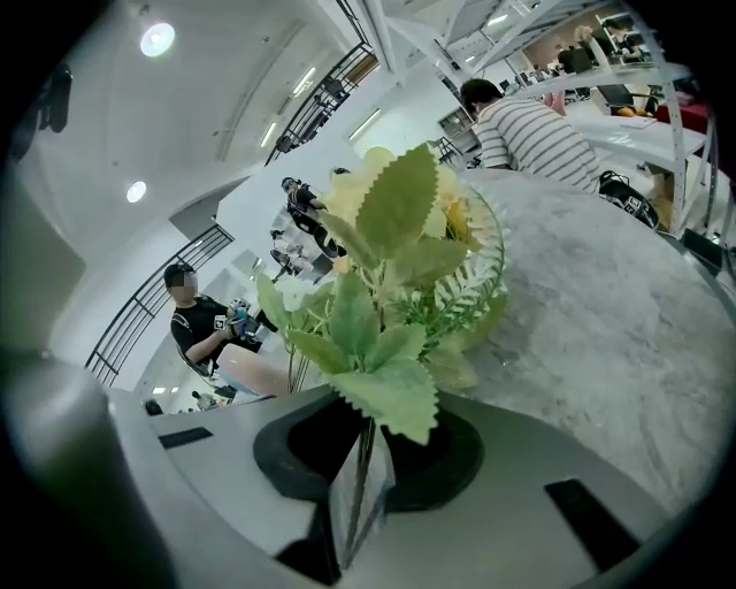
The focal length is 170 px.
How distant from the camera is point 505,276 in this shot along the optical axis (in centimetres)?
12.2

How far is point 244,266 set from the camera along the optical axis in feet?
13.774

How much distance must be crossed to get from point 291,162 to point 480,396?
419.1cm

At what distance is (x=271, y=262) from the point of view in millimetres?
4110

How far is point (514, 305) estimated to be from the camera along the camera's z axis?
0.324 ft

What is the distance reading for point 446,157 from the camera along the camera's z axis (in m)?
3.442

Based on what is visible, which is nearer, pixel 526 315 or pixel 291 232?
pixel 526 315

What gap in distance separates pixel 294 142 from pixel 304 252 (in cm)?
329.2

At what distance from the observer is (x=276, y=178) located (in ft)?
9.705

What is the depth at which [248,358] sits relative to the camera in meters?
0.229

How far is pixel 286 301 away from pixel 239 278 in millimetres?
5278

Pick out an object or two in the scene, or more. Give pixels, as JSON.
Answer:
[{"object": "leaves", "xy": [391, 289]}]

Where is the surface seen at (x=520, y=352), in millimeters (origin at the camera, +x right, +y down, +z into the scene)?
(86, 32, 80)

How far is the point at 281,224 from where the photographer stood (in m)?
3.502

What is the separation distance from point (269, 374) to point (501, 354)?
29.9 centimetres

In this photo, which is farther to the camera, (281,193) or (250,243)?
(250,243)

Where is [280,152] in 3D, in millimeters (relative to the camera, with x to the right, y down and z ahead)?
(-2590, -4046, 3686)
